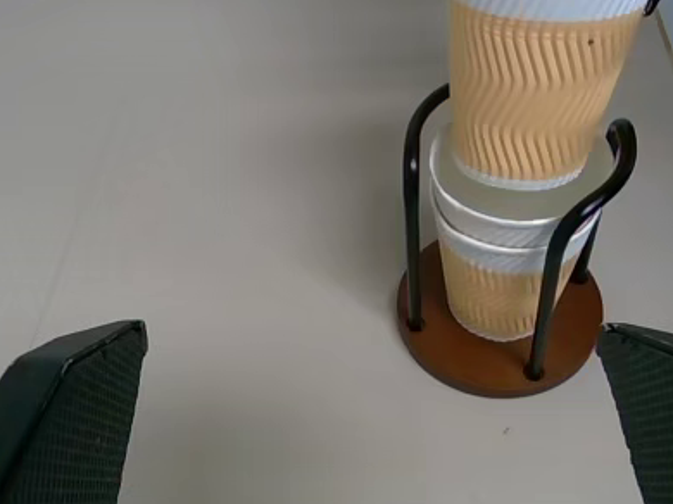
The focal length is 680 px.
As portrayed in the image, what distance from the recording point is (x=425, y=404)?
1.087ft

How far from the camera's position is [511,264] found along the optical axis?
11.03 inches

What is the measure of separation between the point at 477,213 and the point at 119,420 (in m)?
0.199

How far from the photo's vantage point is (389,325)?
360 millimetres

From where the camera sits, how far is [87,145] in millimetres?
481

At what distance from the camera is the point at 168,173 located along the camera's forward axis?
1.486 feet

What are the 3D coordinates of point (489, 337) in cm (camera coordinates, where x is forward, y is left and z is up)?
(33.4, -7.4, -4.2)

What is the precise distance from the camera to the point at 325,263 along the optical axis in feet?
1.274

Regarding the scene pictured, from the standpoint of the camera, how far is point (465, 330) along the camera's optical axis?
34.0 centimetres

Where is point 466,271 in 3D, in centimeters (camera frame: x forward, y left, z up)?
(29.9, -5.6, -0.9)

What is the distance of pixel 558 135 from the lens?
0.242m

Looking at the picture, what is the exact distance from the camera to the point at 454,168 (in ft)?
0.903

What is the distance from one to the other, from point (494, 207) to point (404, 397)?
0.117 metres

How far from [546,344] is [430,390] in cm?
6.3

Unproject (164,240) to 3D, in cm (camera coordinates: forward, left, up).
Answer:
(41.7, 10.6, 0.7)

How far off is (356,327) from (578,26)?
0.641 feet
